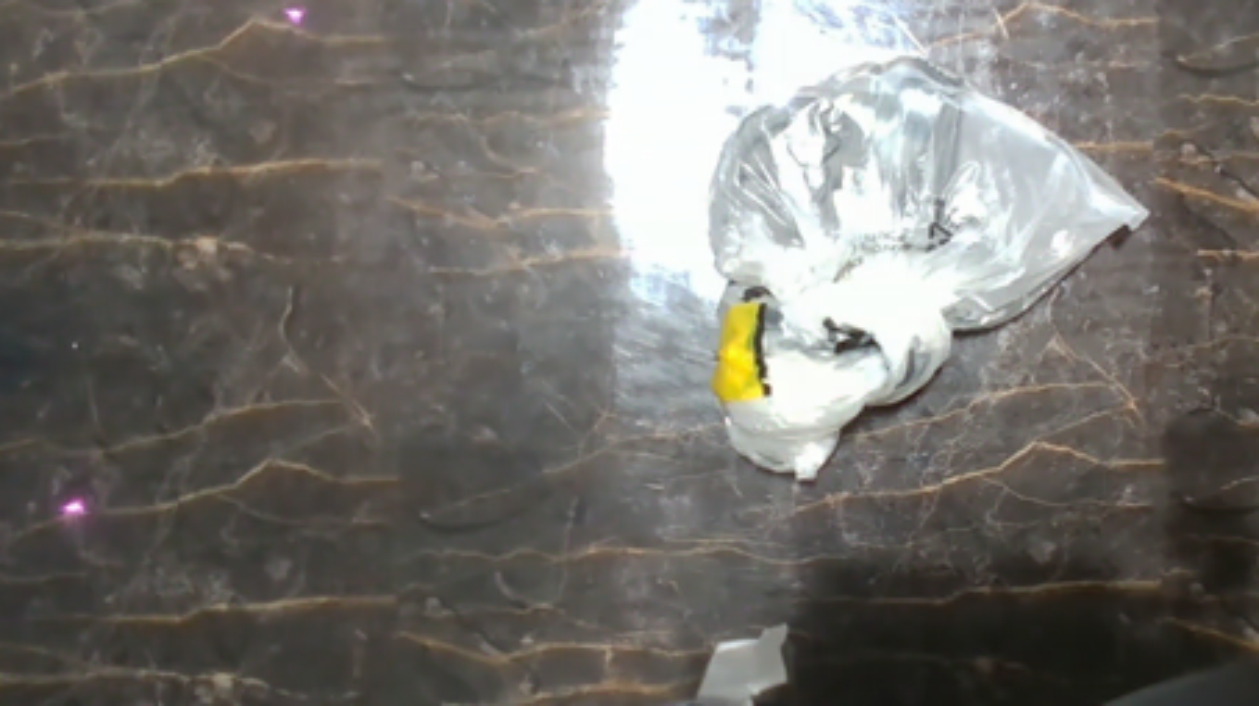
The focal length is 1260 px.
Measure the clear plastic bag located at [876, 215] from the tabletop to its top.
About 6.1 centimeters
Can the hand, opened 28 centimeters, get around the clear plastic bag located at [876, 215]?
Yes
